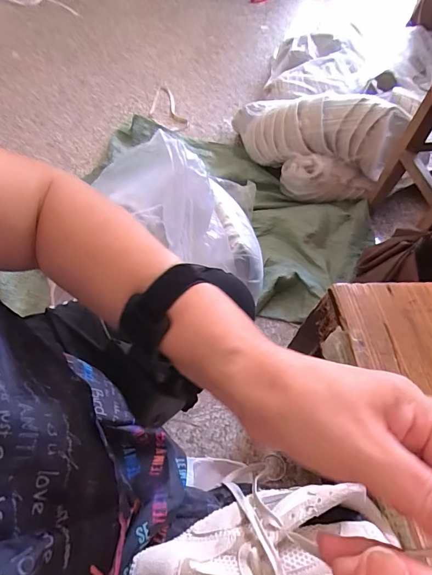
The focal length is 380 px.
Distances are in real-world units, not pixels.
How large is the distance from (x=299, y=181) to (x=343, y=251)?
0.219 m

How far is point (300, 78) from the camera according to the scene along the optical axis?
1.243m

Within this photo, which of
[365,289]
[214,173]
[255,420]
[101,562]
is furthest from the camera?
[214,173]

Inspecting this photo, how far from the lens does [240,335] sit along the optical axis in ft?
0.709

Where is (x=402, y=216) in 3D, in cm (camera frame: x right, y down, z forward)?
(56.5, -21.5, 115.6)

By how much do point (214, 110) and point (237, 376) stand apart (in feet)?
4.073

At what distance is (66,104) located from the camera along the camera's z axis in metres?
1.190

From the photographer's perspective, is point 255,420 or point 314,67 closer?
point 255,420

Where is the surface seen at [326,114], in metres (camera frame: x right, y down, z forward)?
(0.280, -0.439, 0.967)

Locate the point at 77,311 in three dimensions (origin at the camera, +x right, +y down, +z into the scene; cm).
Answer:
(-17.0, 2.9, 46.8)

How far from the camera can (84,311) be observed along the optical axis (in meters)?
0.468

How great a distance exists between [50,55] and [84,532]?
4.829ft

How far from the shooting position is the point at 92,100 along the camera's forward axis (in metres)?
1.236

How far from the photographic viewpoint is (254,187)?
1.045 m

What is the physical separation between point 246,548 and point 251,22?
1.815 metres

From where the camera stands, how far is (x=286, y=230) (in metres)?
1.031

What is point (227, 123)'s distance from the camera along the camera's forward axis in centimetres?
123.8

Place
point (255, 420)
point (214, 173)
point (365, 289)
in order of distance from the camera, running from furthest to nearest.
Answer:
point (214, 173) > point (365, 289) > point (255, 420)

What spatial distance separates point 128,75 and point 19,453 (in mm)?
1365

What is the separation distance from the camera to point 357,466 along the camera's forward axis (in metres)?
0.170

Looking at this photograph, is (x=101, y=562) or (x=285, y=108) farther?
(x=285, y=108)

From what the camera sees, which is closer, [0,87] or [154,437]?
[154,437]

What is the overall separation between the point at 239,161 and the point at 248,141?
68mm
